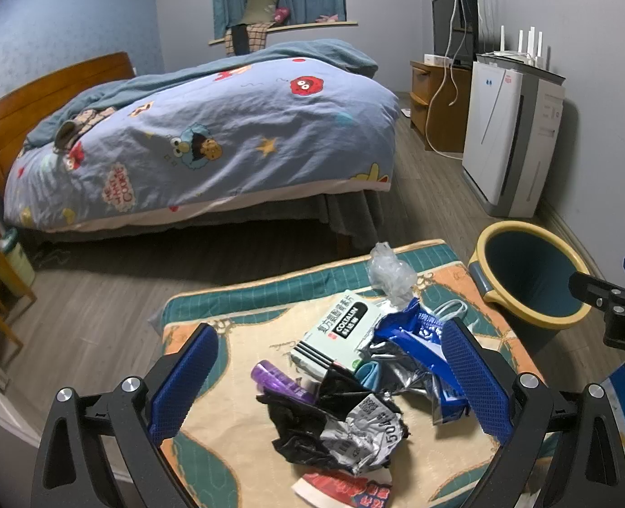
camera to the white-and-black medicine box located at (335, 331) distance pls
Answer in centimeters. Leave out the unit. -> 31.9
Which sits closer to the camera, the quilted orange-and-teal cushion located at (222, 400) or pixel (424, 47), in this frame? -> quilted orange-and-teal cushion located at (222, 400)
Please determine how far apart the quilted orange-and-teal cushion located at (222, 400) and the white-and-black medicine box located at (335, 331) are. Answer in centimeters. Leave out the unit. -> 17.5
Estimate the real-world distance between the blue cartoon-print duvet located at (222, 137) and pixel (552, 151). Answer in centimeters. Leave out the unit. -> 108.4
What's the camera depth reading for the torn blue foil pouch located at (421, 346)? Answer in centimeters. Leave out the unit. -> 26.0
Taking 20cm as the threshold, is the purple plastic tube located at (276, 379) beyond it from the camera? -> yes
